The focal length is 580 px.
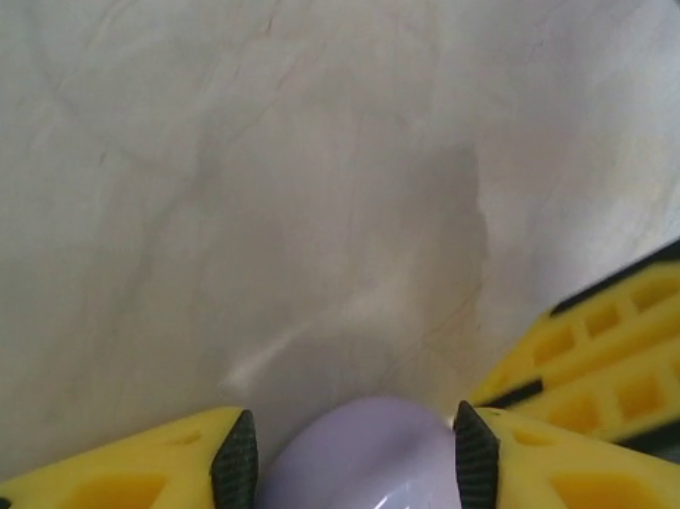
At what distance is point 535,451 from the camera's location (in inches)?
2.92

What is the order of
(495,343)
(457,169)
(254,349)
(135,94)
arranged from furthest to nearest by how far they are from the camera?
(495,343) → (457,169) → (254,349) → (135,94)

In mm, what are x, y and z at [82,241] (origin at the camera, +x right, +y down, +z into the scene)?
(-33, -2, 75)

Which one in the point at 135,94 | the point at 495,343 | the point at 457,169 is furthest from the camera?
the point at 495,343

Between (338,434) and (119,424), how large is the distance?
0.127ft

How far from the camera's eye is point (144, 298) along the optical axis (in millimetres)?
82

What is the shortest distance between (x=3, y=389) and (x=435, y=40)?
92mm

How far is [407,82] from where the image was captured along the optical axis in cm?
10.8

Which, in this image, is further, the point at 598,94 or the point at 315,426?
the point at 598,94

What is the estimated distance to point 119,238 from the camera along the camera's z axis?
0.255ft

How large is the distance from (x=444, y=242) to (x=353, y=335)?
0.030 metres

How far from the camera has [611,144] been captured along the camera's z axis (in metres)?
0.171

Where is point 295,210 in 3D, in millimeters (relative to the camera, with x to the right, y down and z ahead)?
(-7, -7, 97)

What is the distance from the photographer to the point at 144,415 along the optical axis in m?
0.086

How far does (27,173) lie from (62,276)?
1.4 cm

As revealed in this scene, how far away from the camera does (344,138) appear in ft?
0.330

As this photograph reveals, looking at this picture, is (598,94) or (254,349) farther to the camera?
(598,94)

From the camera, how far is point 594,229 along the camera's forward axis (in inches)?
6.82

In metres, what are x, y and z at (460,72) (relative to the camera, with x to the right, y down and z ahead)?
(0.025, -0.038, 0.118)

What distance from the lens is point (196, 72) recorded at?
0.262 ft

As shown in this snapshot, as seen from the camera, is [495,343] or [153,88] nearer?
[153,88]

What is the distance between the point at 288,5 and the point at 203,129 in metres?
0.024

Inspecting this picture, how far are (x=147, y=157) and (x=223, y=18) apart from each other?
0.023 metres
